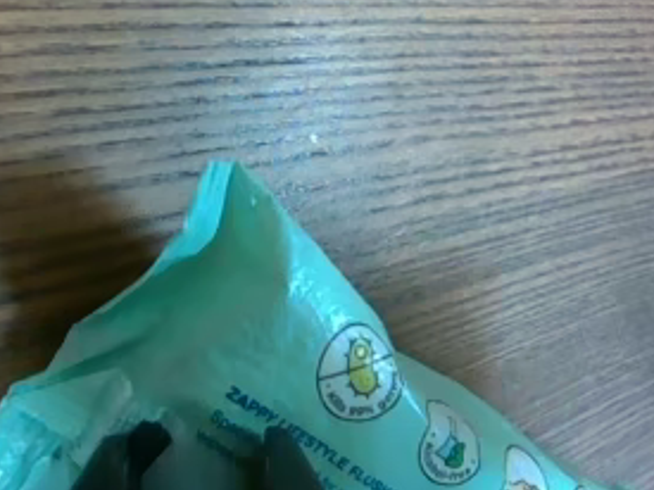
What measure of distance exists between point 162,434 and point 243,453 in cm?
1.1

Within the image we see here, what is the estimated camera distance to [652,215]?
0.698 feet

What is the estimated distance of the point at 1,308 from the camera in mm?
95

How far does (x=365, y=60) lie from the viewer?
0.137 m

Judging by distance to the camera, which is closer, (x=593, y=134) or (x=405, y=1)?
(x=405, y=1)

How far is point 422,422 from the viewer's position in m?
0.114

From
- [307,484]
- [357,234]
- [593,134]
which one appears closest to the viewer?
[307,484]

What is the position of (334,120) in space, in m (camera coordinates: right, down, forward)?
(0.001, -0.021, 0.133)

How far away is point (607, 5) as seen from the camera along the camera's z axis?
0.625 feet

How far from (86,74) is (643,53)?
0.152 meters

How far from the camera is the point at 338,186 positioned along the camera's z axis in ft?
0.443

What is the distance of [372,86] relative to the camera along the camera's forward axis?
138 mm

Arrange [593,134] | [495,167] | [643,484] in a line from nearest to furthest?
1. [495,167]
2. [593,134]
3. [643,484]

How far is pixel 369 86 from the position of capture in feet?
0.453

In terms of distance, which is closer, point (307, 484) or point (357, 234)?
point (307, 484)

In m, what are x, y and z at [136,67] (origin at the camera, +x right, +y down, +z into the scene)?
(-0.027, -0.025, 0.106)

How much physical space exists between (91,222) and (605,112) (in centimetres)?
13.5

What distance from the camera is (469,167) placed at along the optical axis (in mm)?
160

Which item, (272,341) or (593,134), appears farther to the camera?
(593,134)

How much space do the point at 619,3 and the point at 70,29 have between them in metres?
0.143

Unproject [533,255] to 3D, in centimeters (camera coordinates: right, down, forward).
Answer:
(4.4, 0.2, 17.7)

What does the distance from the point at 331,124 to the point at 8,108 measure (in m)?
0.057

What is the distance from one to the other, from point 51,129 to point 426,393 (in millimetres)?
65
